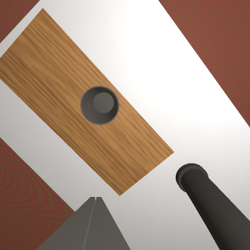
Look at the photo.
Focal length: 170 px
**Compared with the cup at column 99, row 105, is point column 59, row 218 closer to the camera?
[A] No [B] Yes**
A

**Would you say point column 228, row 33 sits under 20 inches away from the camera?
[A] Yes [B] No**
B

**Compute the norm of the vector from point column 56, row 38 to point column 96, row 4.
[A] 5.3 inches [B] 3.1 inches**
A

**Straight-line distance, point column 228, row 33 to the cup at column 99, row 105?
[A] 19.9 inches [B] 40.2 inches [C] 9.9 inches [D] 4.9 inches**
B

